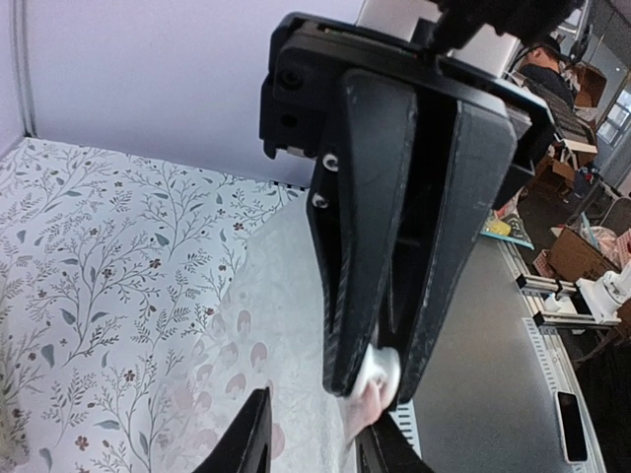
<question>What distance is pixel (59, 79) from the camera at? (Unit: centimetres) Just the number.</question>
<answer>54.6</answer>
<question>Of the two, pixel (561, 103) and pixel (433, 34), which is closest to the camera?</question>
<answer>pixel (433, 34)</answer>
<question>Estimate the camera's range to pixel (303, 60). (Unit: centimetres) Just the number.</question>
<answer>8.5</answer>
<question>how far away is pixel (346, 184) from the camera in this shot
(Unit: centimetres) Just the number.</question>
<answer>7.6</answer>
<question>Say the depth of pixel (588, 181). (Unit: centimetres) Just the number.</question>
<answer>374.5</answer>
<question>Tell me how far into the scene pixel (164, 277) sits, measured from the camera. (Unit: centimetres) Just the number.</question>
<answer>45.5</answer>
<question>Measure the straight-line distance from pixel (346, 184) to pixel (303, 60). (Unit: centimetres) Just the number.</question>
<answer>3.9</answer>
